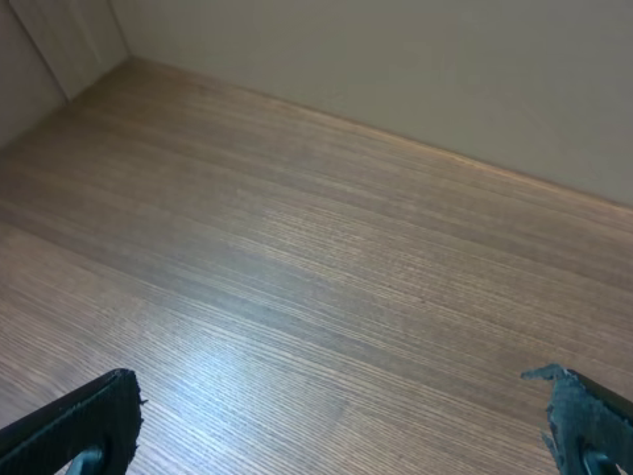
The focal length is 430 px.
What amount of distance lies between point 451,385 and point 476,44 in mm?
282

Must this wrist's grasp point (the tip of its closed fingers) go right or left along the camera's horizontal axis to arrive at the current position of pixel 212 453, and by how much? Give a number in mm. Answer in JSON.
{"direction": "left", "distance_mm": 78}

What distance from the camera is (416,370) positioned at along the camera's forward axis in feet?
1.06

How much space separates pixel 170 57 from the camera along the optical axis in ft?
1.88

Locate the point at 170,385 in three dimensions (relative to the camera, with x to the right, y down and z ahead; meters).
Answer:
(-0.110, 0.113, 0.334)

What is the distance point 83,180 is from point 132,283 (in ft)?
0.52

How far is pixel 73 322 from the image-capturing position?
1.227 feet

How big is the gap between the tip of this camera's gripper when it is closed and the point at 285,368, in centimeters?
25.0

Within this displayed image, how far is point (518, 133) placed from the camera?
39.9cm

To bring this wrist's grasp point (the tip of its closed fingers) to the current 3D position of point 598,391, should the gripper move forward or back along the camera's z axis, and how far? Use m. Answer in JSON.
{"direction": "back", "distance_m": 0.019}

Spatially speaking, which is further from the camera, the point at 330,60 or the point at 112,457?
the point at 330,60

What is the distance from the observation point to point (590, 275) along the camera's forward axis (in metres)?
0.36

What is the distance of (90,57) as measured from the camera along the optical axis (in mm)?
557

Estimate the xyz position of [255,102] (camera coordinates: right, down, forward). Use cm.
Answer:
(-7.5, -16.8, 53.8)

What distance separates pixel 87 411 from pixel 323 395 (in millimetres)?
258

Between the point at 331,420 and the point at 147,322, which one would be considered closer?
the point at 331,420

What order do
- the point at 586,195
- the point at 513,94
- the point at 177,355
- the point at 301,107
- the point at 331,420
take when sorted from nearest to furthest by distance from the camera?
the point at 331,420 < the point at 177,355 < the point at 513,94 < the point at 586,195 < the point at 301,107

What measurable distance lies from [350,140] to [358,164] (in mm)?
40

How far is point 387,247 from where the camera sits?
1.289ft

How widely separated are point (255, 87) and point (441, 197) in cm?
27.3

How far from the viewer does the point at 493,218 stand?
0.40m

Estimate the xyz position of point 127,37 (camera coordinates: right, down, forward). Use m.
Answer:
(-0.251, -0.267, 0.588)

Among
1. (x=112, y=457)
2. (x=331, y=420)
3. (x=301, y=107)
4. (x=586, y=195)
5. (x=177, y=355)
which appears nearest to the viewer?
(x=112, y=457)

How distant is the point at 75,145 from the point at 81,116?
0.180 feet

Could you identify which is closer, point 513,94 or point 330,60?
point 513,94

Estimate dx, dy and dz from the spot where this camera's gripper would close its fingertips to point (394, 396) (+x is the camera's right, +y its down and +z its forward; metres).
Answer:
(0.052, 0.084, 0.218)

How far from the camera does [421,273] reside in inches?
14.69
